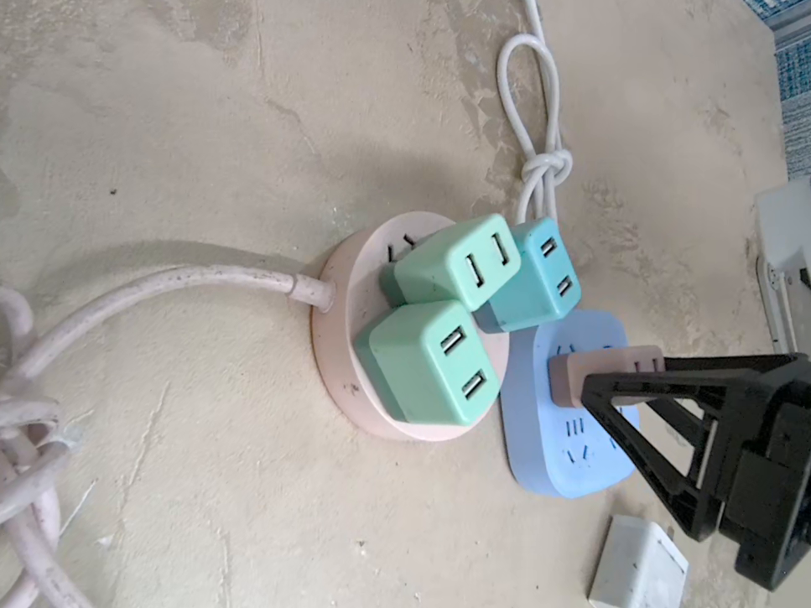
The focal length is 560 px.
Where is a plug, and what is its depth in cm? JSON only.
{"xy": [422, 352], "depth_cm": 19.9}
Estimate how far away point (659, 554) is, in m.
0.354
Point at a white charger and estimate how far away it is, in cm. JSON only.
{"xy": [640, 579], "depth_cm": 34.1}
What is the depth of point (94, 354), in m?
0.201
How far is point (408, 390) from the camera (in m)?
0.217
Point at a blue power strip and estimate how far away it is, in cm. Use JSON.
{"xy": [567, 461], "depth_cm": 31.3}
